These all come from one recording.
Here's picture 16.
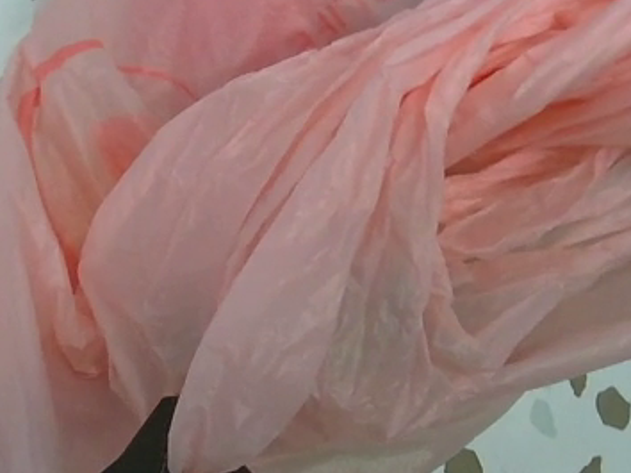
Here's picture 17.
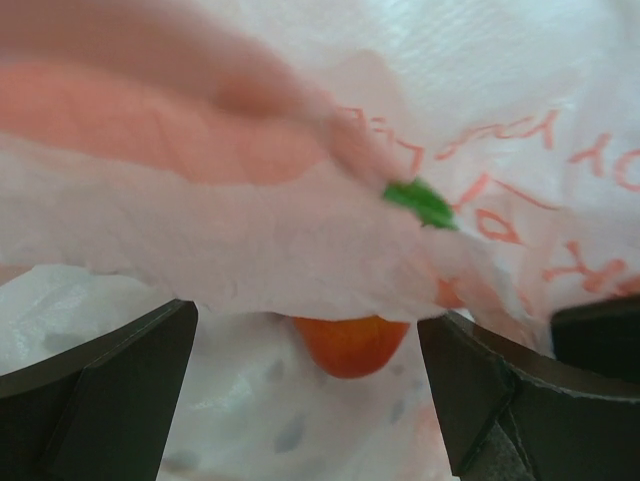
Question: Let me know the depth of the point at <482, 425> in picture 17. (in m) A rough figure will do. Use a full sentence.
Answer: The estimated depth of the point at <482, 425> in picture 17 from the camera is 0.09 metres.

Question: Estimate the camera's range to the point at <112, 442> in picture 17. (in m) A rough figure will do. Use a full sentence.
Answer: The point at <112, 442> in picture 17 has a depth from the camera of 0.09 metres.

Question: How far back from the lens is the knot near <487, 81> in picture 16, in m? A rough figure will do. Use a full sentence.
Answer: The knot near <487, 81> in picture 16 sits 0.13 metres from the camera.

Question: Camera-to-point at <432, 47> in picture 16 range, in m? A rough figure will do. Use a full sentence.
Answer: The distance between the lens and the point at <432, 47> in picture 16 is 0.13 metres.

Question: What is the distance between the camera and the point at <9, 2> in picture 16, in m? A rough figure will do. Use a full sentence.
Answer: The photo places the point at <9, 2> in picture 16 at a depth of 0.23 metres.

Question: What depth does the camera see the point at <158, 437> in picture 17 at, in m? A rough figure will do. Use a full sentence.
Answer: The z-distance from the camera to the point at <158, 437> in picture 17 is 0.11 metres.

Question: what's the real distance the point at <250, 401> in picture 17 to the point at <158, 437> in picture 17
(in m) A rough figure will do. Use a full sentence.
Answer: The distance of the point at <250, 401> in picture 17 from the point at <158, 437> in picture 17 is about 0.06 metres.

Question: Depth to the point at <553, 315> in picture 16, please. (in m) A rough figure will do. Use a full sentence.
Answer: Looking through the camera, the point at <553, 315> in picture 16 is about 0.14 metres away.

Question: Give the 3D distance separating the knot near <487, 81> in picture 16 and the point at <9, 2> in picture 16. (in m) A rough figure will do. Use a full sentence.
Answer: Between the knot near <487, 81> in picture 16 and the point at <9, 2> in picture 16, the distance is 0.17 metres.

